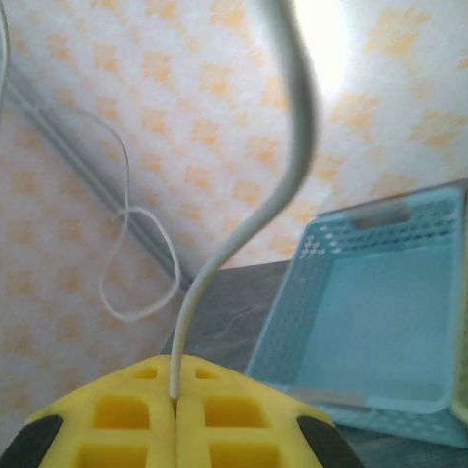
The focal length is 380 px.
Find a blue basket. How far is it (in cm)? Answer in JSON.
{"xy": [361, 329], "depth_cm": 49.3}
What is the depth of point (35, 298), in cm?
68.6
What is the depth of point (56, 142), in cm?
75.0
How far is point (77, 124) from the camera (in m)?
0.736
